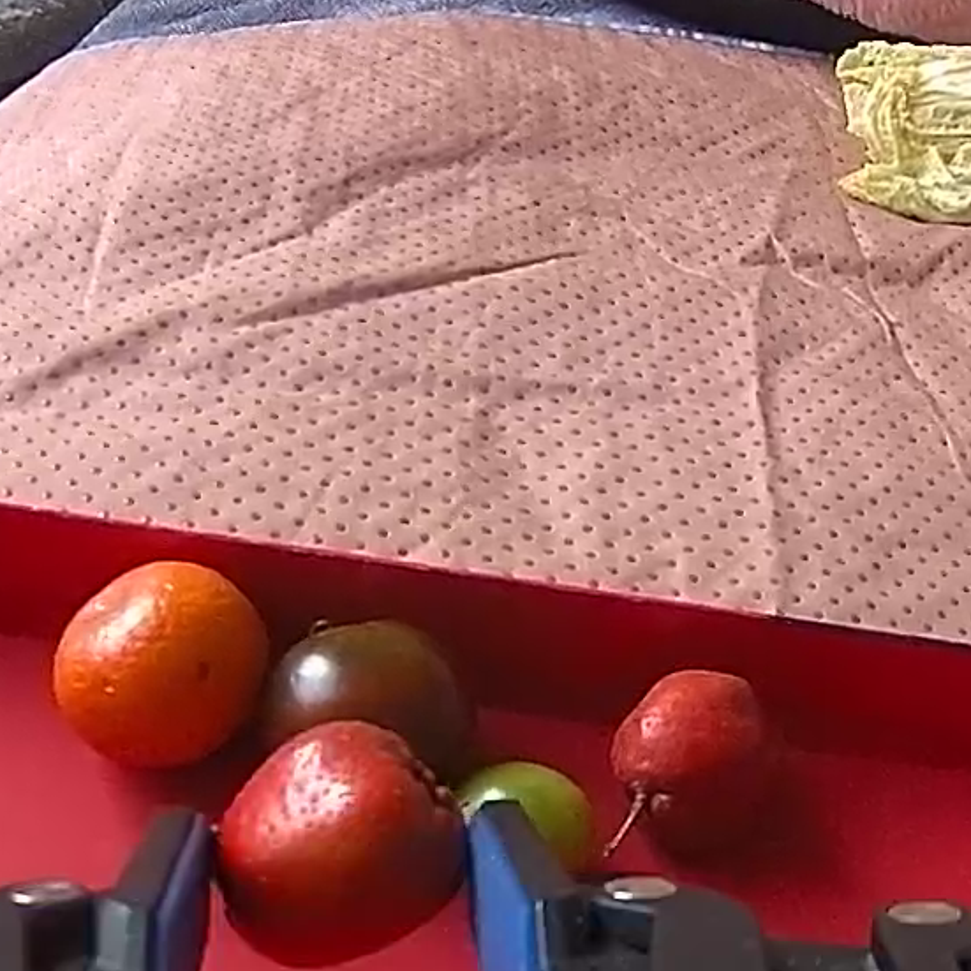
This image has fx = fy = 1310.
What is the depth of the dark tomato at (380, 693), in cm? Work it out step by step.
Physical span ~ 3.7 cm
Edge pixels: (274, 672), (471, 712)
Span in the image = sqrt((471 - 274)**2 + (712 - 672)**2) = 201 px
Distance = focal length * physical span / span in the image = 1310 * 3.7 / 201 = 24.1 cm
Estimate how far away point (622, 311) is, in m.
0.386
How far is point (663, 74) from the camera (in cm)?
51.2
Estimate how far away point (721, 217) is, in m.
0.433
